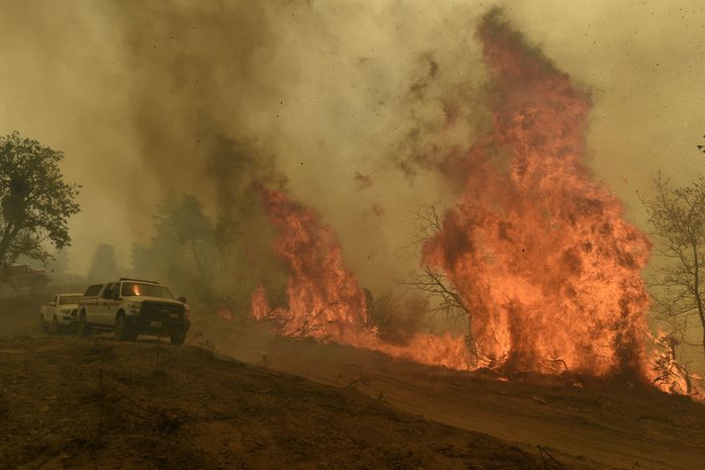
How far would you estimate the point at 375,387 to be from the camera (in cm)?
1419

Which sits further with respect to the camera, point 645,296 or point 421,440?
point 645,296

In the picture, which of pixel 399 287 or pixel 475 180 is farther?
pixel 399 287

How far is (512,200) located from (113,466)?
53.9ft

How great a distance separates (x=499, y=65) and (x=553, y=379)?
44.6 feet

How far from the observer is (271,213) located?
2800 cm

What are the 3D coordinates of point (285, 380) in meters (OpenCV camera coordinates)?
(-1.78, 3.85, 11.09)

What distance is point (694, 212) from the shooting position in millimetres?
20984

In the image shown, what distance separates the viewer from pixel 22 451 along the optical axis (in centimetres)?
555

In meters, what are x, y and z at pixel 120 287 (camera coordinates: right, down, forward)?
(-9.02, 2.03, 16.27)

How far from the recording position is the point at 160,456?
570cm

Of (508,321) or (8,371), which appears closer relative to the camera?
(8,371)

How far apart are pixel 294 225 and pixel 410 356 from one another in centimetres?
1122

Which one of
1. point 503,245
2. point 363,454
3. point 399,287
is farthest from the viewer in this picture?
point 399,287

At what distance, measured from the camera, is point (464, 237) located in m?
18.4

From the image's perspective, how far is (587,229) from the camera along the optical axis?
16.2m

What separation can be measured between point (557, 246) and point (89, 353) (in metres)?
16.4

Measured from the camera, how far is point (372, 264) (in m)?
36.3

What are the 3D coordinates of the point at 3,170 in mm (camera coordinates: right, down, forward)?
(-23915, -4404, 28703)

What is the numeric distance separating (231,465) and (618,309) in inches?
576

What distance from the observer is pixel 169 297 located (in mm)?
17078

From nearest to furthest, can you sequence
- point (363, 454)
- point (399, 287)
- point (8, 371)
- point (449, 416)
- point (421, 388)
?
point (363, 454) → point (8, 371) → point (449, 416) → point (421, 388) → point (399, 287)

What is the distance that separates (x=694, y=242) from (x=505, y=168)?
1157 centimetres
